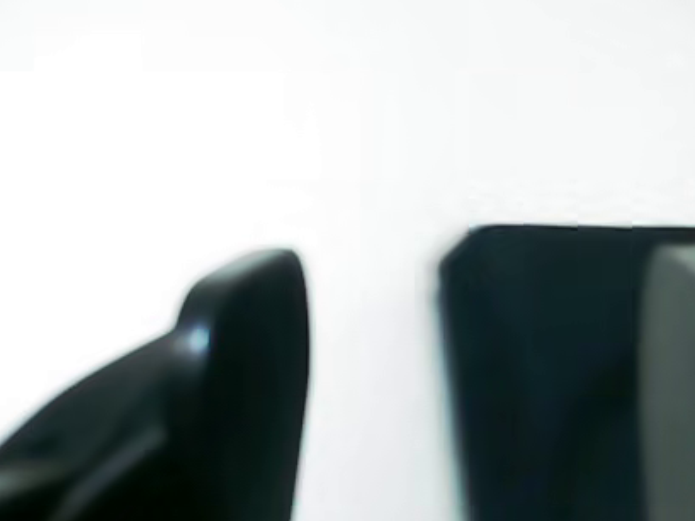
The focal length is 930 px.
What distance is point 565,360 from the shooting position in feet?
0.709

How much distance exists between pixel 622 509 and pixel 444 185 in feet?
0.313

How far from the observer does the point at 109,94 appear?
242 mm

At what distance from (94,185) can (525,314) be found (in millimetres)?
105

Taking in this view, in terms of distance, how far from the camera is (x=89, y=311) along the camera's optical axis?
0.212 metres

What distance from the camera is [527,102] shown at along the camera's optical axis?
0.264 meters

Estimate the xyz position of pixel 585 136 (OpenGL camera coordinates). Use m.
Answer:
(0.068, 0.035, -0.261)

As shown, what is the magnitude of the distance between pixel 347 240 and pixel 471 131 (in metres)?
0.051

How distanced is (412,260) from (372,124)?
4.1 cm

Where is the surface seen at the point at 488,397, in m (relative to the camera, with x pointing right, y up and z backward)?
(0.033, -0.032, -0.213)

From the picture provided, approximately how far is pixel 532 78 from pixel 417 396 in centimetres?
10.6

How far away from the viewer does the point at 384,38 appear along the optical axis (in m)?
0.265

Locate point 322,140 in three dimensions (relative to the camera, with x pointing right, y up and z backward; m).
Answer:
(-0.005, 0.030, -0.245)

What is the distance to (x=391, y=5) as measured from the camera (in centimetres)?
27.2

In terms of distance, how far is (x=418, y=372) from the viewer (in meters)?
0.218

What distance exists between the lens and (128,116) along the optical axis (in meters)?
0.239

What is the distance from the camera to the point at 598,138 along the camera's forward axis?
26.2 centimetres

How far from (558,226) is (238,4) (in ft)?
0.341
